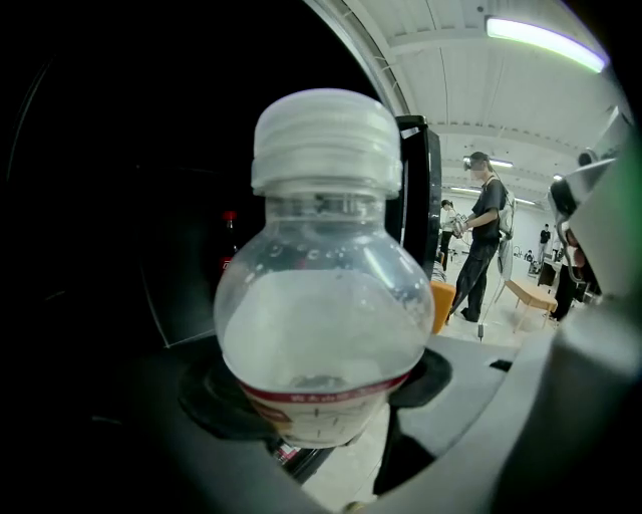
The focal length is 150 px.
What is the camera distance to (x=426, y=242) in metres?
0.194

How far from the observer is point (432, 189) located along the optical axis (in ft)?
0.584

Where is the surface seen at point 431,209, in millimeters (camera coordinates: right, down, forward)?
(158, -67, 184)

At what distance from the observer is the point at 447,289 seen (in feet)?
2.792

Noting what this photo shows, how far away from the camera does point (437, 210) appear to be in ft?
0.622

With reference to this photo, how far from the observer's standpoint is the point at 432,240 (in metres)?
0.197

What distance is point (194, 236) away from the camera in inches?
9.30

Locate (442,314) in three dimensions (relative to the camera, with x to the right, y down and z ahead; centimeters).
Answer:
(88.4, 43.1, 88.8)

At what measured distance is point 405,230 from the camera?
0.701ft

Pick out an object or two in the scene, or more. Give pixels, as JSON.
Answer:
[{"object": "small clear plastic bottle", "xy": [325, 302]}]

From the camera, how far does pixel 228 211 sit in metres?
0.247
